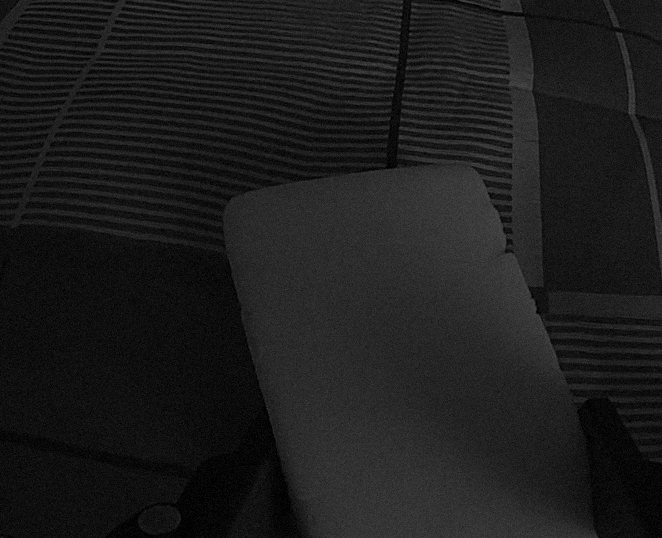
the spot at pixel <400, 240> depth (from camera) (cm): 12
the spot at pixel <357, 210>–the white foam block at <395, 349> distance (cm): 3
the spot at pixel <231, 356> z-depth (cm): 13
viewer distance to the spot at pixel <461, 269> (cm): 12
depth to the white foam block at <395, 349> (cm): 11
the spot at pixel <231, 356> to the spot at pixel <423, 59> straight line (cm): 11
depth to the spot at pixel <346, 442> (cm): 10
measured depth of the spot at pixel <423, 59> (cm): 17
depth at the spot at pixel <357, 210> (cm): 12
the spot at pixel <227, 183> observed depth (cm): 15
